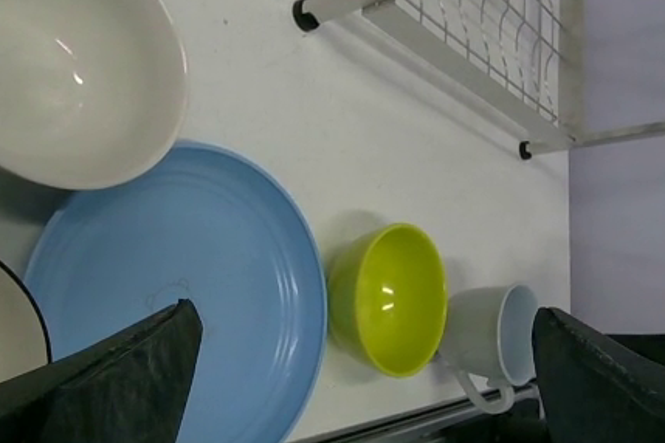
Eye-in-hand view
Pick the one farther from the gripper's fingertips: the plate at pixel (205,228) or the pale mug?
The pale mug
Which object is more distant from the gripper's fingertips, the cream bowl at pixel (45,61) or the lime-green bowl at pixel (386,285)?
The lime-green bowl
